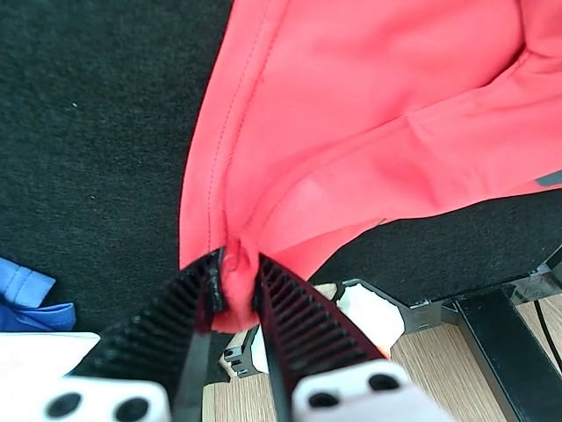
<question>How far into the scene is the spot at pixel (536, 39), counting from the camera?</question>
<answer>It's roughly 157 mm from the lens.</answer>
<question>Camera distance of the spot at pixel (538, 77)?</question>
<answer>Roughly 169 mm from the viewpoint.</answer>
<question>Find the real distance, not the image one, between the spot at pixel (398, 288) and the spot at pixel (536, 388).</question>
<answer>~92 mm</answer>
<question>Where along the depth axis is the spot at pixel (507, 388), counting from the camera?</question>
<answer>233 mm from the camera.</answer>
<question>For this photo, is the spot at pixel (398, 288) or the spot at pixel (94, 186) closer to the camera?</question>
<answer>The spot at pixel (94, 186) is closer to the camera.</answer>
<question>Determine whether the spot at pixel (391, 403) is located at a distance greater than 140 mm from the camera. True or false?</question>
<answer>False</answer>
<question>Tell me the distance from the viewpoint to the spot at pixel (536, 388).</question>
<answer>Somewhere near 229 mm.</answer>
